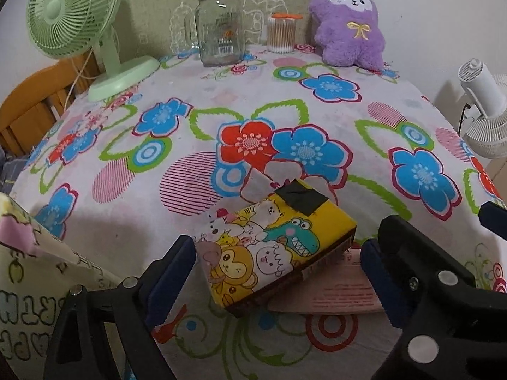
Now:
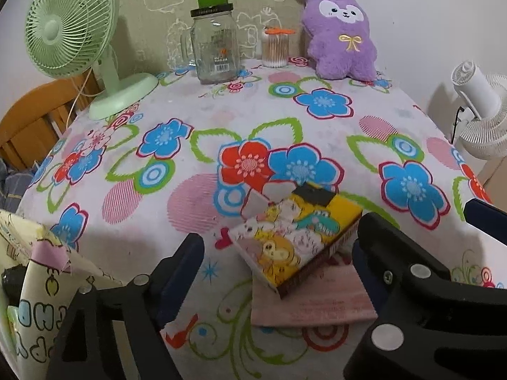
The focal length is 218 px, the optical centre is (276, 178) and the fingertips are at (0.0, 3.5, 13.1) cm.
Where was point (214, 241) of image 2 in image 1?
[209, 223]
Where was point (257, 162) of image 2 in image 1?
[259, 141]
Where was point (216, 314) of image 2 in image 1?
[207, 305]
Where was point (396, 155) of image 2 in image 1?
[406, 141]
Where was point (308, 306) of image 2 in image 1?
[313, 299]
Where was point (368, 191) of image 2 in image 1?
[378, 176]
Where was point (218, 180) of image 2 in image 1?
[216, 158]
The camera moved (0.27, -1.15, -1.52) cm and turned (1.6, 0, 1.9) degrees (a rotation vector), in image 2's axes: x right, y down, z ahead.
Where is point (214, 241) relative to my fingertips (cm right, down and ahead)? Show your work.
Same point in image 1: (209, 223)
Lens distortion: small
With the camera's turn undone = (209, 223) rotated by (-1.6, 0, -1.9) degrees = (210, 232)
Parallax in y = 232 - 241 = -9 px, too small to triangulate
Depth by eye: about 15.2 cm
Right of the camera: about -4.6 cm
Down from the camera: about 4.7 cm
Offset = (right, down, depth) - fingertips = (-4.6, 4.7, 15.2) - (0.0, 3.5, 13.1) = (-4.6, 1.2, 2.1) cm
Between the fingers? no
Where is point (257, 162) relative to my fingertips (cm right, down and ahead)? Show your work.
Same point in image 1: (259, 141)
Lens distortion: too large to triangulate
Depth by eye: about 20.6 cm
Right of the camera = (x - centre x) * depth / focal length = (257 - 276) * 20.6 / 218 = -1.8 cm
Down from the camera = (y - centre y) * depth / focal length = (162 - 178) * 20.6 / 218 = -1.5 cm
Offset = (right, down, depth) - fingertips = (-1.8, -1.5, 20.6) - (0.0, 3.5, 13.1) = (-1.8, -5.0, 7.5) cm
Between the fingers? no
